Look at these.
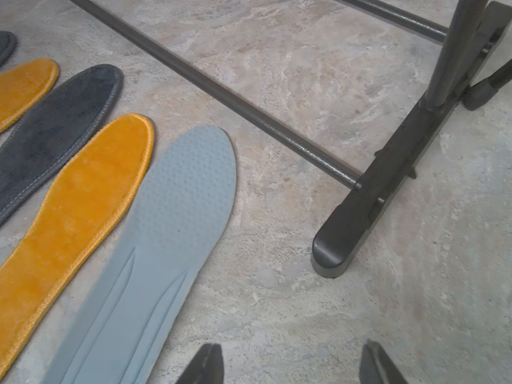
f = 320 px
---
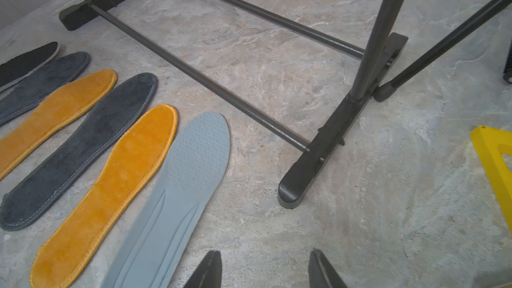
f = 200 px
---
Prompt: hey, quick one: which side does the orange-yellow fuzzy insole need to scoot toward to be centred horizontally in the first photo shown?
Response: right

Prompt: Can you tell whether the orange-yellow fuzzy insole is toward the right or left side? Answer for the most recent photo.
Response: left

